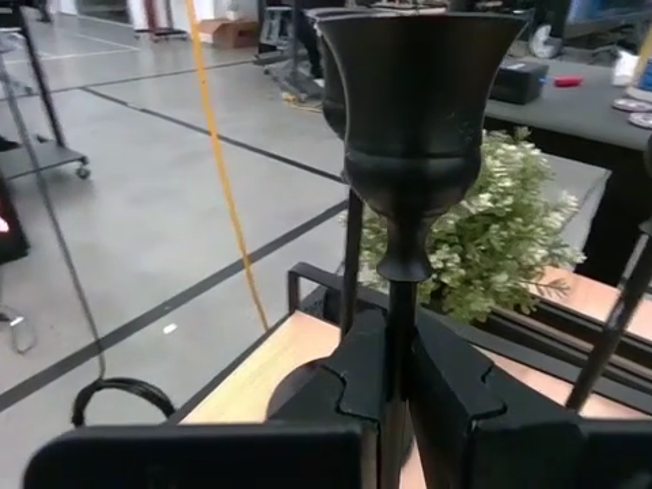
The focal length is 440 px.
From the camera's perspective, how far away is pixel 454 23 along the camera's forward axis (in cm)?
6.1

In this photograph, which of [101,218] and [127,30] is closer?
[101,218]

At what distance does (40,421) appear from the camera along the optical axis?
52.08 inches

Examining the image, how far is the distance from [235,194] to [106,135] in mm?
1494

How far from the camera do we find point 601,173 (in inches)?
27.82

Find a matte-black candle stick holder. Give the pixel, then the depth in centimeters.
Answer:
(419, 95), 6.7 centimeters

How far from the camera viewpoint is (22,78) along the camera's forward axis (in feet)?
11.940

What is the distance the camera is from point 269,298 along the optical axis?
6.127ft

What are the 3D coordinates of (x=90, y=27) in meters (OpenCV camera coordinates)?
(-3.063, -2.821, 5.852)

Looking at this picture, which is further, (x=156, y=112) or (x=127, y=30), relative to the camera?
(x=127, y=30)

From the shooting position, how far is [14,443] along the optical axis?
126.2 centimetres

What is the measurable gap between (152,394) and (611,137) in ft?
3.760

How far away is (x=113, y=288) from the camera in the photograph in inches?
74.52

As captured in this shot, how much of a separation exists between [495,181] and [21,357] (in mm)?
1740

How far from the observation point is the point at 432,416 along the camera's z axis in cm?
7.5

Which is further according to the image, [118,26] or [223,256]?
[118,26]

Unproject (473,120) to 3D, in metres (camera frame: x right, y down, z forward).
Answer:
(0.024, -0.021, 0.072)
